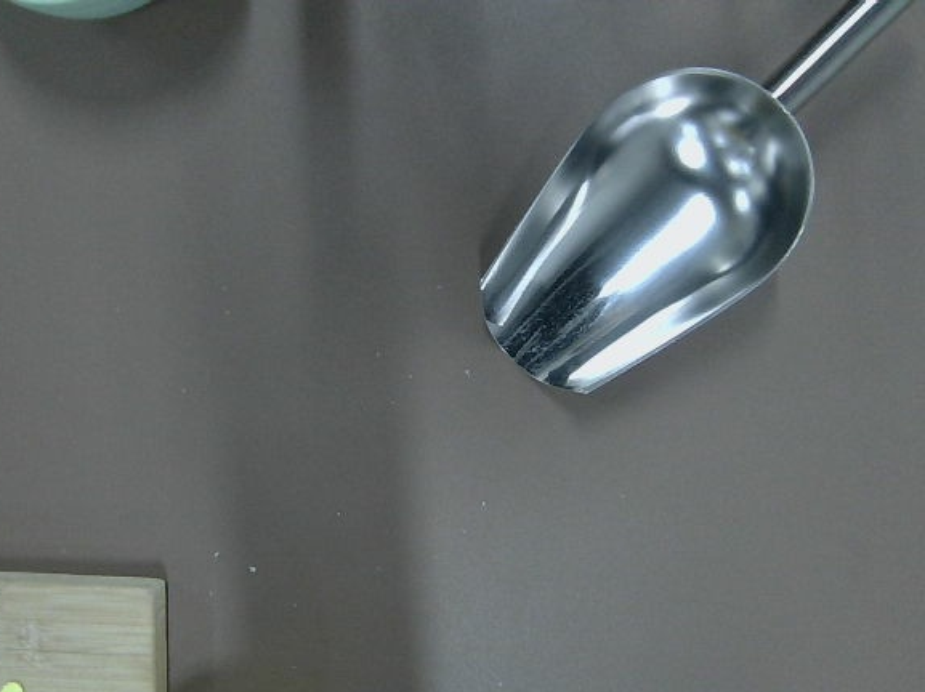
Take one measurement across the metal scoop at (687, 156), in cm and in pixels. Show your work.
True size: about 9.4 cm
Edge pixels: (626, 92), (784, 258)
Size in pixels = sqrt((784 - 626)^2 + (258 - 92)^2) = 229 px
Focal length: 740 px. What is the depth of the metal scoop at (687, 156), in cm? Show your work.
Distance = focal length * true size / size in pixels = 740 * 9.4 / 229 = 30.4 cm
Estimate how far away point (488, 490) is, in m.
0.35
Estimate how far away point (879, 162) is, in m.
0.33
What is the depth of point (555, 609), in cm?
35.3
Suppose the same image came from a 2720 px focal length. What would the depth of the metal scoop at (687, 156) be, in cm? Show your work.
Distance = focal length * true size / size in pixels = 2720 * 9.4 / 229 = 111.7 cm
